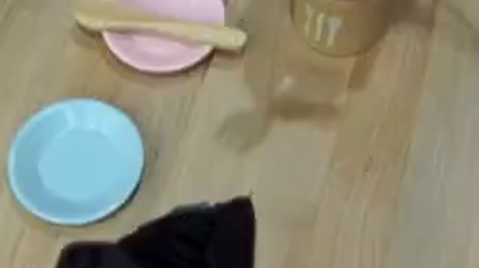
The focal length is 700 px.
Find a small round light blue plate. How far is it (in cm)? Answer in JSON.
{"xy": [77, 146], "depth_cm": 42.0}
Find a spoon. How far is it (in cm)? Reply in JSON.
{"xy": [102, 14], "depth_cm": 43.8}
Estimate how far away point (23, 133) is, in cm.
41.4
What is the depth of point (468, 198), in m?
0.417
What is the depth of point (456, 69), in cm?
44.9
